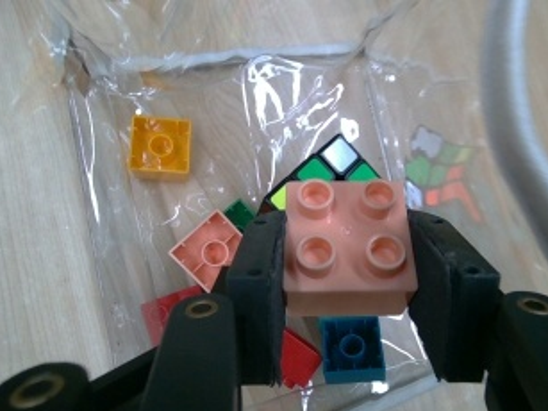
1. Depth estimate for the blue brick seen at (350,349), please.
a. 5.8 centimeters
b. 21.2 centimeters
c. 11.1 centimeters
b. 21.2 centimeters
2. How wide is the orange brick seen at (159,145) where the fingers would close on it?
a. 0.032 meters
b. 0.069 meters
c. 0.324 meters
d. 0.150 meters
a. 0.032 meters
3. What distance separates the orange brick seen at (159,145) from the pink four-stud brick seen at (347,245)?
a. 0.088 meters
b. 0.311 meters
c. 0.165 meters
c. 0.165 meters
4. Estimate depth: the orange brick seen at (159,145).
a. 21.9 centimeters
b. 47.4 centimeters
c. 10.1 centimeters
a. 21.9 centimeters
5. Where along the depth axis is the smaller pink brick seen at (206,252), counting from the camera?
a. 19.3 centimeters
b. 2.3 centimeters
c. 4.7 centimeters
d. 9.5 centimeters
a. 19.3 centimeters
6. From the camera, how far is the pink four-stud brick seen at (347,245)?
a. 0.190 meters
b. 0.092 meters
b. 0.092 meters
